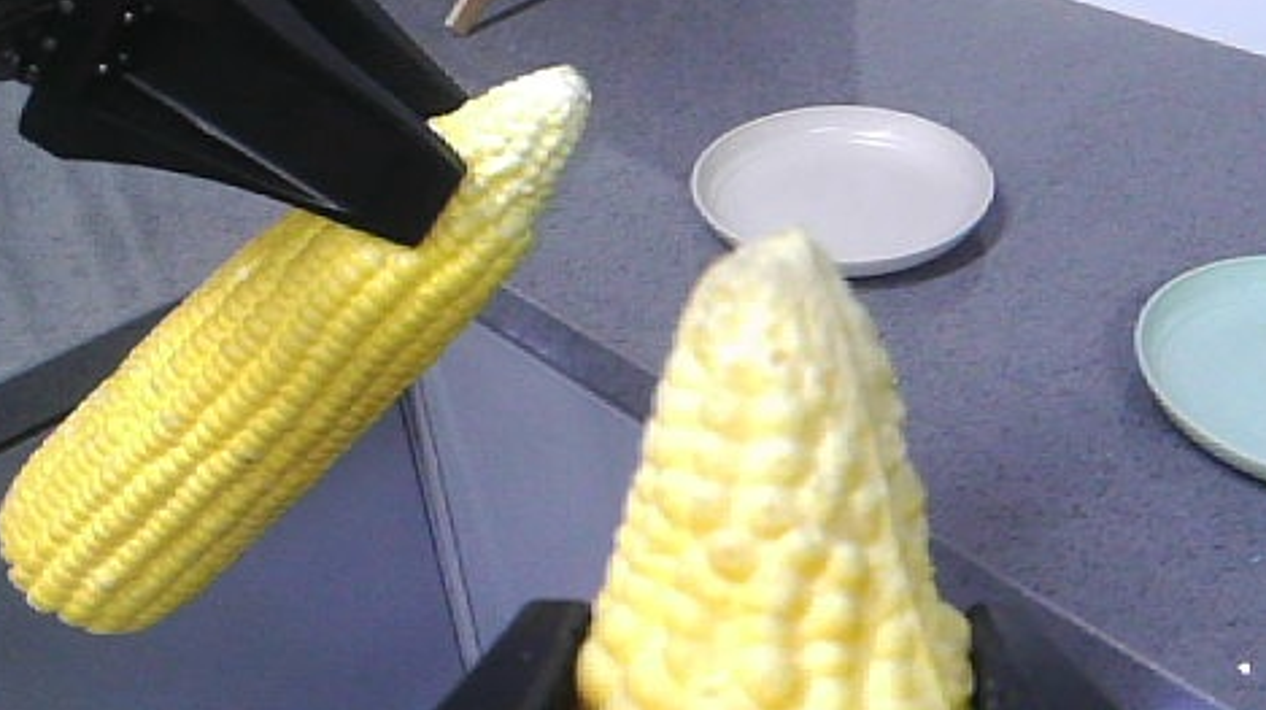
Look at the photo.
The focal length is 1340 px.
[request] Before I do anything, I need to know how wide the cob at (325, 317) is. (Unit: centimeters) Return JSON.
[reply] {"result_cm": 5}
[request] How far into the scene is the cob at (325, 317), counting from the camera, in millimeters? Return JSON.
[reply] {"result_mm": 302}
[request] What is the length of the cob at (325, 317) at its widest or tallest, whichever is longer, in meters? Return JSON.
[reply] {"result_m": 0.17}
